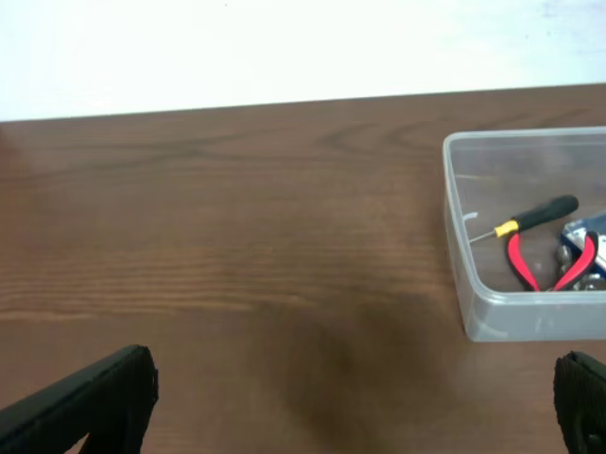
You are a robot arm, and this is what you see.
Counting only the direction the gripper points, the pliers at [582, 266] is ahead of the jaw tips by 24.6 cm.
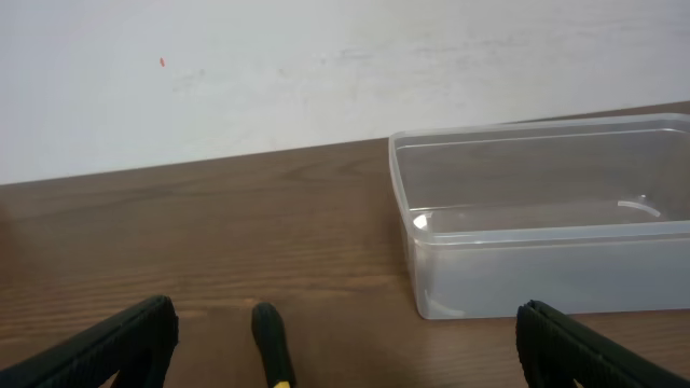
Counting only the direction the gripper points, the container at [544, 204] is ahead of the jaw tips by 29.4 cm.
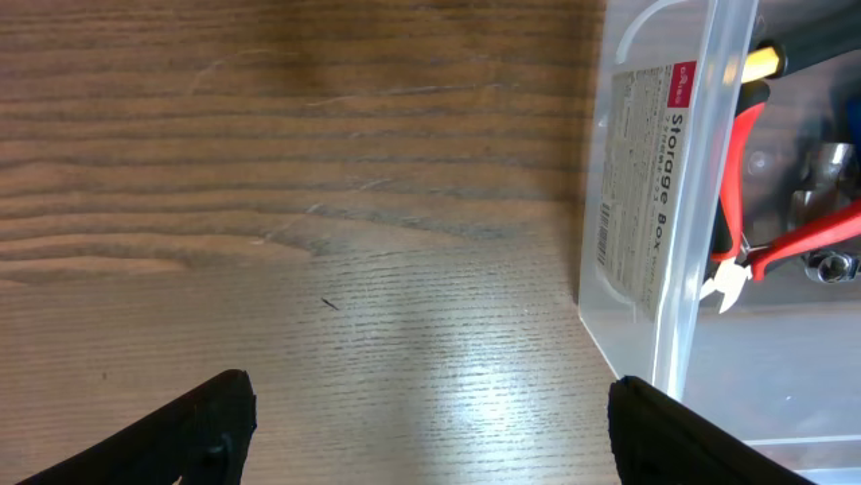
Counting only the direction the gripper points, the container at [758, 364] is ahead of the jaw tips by 12.1 cm.
